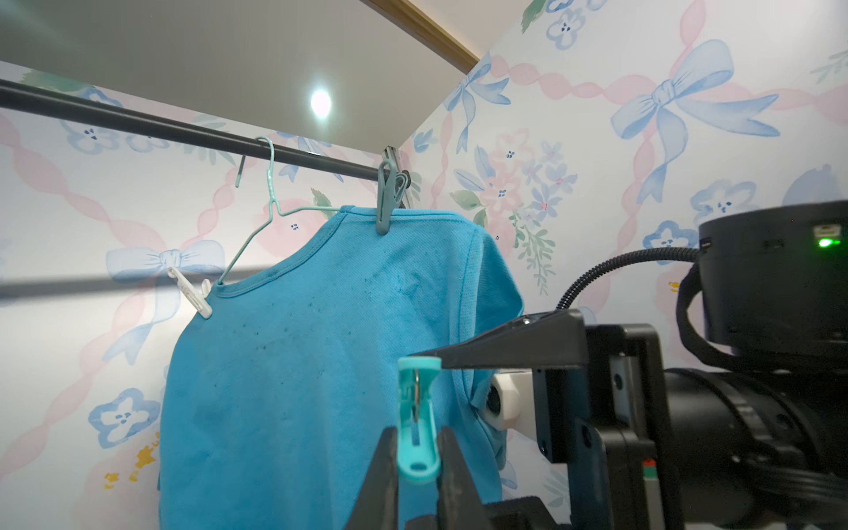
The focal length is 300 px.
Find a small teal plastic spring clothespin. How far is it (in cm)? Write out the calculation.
Position in the image: (419, 460)
Edge pixels: (397, 420), (434, 420)
Size in the image = 434 - 397 = 37 px
True size ≈ 1.1 cm
Depth = focal length · true size / size in the image = 300 · 1.1 / 37 = 8.9 cm
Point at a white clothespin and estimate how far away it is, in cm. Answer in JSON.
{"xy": [201, 306], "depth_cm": 32.6}
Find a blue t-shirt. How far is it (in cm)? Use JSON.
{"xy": [281, 405], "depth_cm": 28.3}
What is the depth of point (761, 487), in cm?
10.7
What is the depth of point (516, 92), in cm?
61.9
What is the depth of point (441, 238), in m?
0.252
